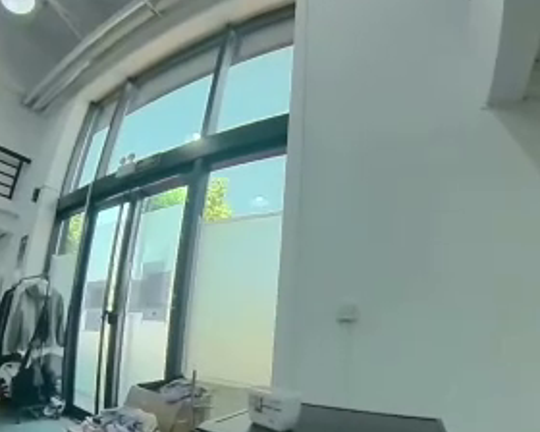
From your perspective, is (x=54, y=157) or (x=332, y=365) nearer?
(x=332, y=365)

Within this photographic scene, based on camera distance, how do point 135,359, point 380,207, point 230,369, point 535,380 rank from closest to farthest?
1. point 535,380
2. point 380,207
3. point 230,369
4. point 135,359

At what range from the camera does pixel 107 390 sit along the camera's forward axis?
2.165 m

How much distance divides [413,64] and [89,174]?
147.89 inches

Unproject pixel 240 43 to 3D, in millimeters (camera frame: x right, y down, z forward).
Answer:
(-322, -1957, 3250)

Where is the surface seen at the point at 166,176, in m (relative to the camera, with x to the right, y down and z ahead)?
(-0.960, -0.398, 2.742)

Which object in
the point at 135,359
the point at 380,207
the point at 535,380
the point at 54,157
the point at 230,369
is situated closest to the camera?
the point at 535,380

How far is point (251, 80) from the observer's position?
9.208 ft

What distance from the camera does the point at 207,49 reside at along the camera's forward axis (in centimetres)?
346.0

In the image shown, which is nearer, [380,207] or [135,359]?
[380,207]

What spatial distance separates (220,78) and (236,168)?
1.176 m

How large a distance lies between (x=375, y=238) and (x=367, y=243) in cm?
4.7

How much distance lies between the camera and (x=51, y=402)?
2.216 metres

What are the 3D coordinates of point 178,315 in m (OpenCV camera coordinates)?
(-0.715, 0.738, 2.082)

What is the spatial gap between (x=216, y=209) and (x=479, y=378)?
6.763 ft

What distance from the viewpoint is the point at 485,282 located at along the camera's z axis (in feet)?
3.572

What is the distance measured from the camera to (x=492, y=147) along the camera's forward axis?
4.321ft

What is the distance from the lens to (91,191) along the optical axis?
3267mm

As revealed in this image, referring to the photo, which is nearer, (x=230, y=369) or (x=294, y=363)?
(x=294, y=363)

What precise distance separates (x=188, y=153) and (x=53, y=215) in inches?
99.51

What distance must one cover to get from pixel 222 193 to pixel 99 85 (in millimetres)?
3274

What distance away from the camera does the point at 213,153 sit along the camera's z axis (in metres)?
2.469

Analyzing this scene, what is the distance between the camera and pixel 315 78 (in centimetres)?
202.0
